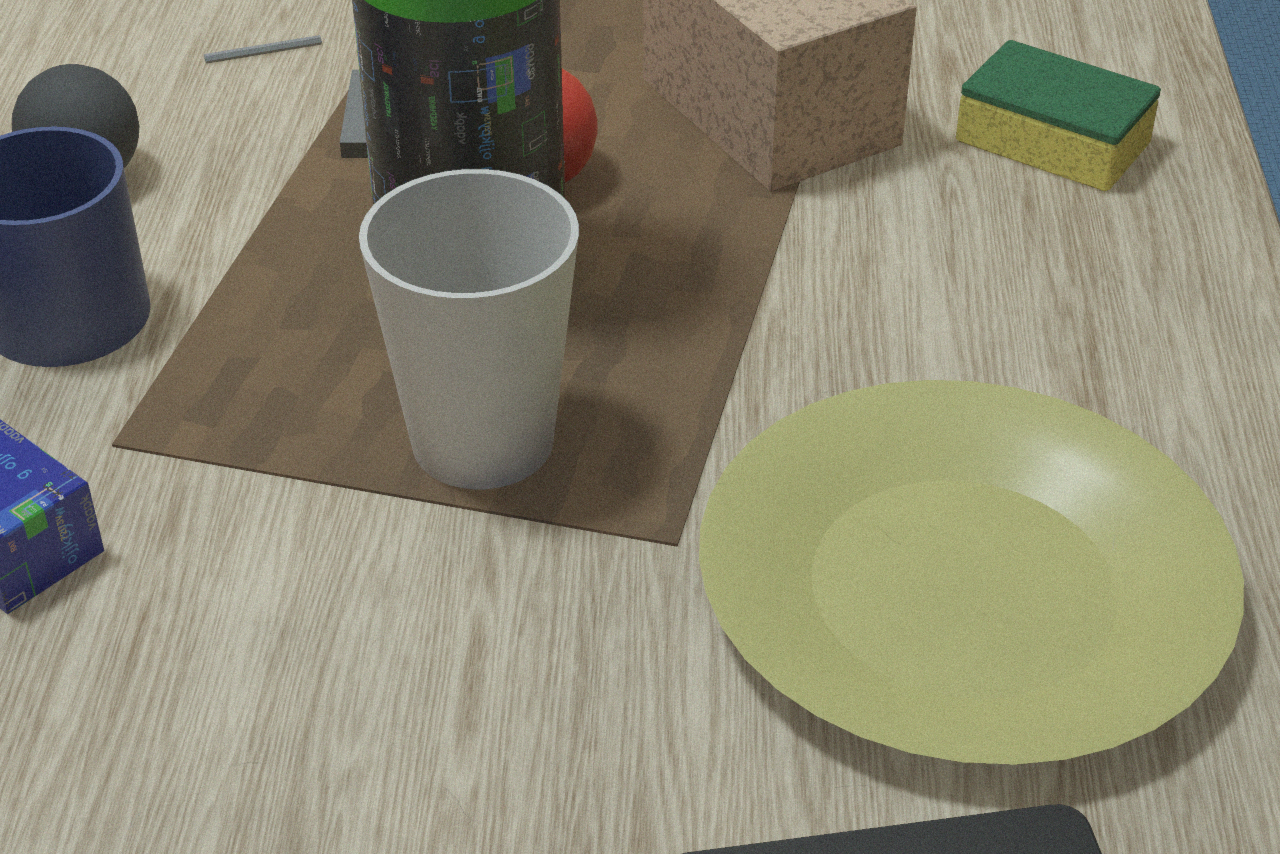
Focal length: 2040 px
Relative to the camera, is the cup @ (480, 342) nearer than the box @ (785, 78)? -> yes
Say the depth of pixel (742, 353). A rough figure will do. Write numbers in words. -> thirty-six inches
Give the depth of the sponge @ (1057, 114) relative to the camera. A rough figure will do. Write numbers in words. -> thirty-nine inches
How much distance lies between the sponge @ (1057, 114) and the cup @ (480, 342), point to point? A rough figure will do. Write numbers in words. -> fourteen inches
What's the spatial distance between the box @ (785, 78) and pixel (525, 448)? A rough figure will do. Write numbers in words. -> ten inches
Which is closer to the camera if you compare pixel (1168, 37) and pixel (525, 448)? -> pixel (525, 448)
